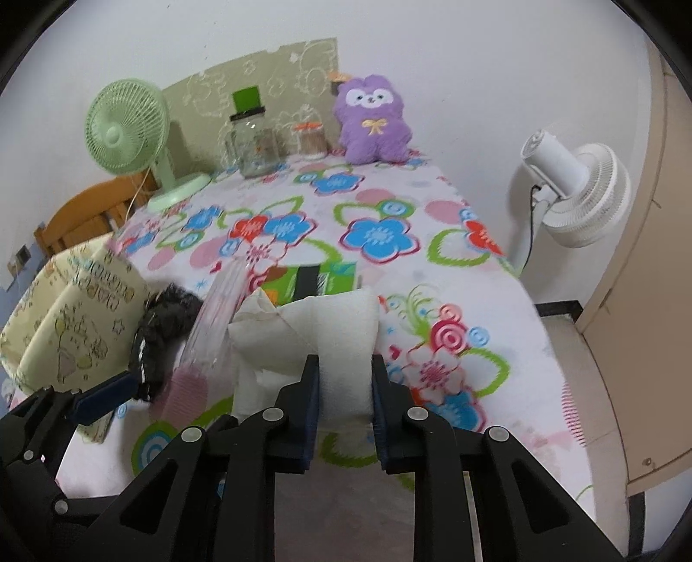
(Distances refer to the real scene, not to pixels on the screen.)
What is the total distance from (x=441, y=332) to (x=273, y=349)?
11.6 centimetres

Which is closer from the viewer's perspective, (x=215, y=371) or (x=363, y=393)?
(x=363, y=393)

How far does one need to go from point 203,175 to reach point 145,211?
175 mm

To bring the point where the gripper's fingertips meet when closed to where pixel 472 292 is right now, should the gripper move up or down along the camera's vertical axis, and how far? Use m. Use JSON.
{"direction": "up", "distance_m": 0.040}

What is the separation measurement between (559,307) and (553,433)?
122.2 cm

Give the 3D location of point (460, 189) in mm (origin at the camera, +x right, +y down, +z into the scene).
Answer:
(311, -284, 623)

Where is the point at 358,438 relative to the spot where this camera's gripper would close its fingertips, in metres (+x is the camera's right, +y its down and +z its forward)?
(0.007, 0.044, 0.006)

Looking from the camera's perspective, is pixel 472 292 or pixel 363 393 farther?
pixel 472 292

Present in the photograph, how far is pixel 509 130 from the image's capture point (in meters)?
0.48

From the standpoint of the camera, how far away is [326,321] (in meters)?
0.12

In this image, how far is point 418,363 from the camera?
0.17 m

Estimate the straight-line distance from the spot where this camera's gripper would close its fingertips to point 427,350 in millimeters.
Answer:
70

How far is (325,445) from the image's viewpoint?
135mm

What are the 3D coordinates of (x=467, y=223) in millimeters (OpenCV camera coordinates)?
(143, -85, 278)

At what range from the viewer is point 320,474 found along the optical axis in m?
0.12

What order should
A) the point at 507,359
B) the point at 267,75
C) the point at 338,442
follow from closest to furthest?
1. the point at 338,442
2. the point at 507,359
3. the point at 267,75

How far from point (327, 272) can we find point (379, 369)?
0.11 metres

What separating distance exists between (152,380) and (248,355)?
0.330 ft

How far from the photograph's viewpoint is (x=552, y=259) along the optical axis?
77.4 centimetres

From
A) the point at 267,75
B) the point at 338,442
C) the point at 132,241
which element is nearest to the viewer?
the point at 338,442

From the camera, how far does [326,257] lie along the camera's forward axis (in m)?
0.26

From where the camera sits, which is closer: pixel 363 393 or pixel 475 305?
pixel 363 393

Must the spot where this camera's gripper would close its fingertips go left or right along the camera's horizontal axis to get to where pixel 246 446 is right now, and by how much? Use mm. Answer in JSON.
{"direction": "left", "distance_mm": 28}

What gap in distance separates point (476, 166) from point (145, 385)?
763 millimetres

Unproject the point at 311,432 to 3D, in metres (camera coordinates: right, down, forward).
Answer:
(-0.010, 0.044, 0.078)

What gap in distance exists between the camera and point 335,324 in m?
0.12

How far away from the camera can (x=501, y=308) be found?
0.613ft
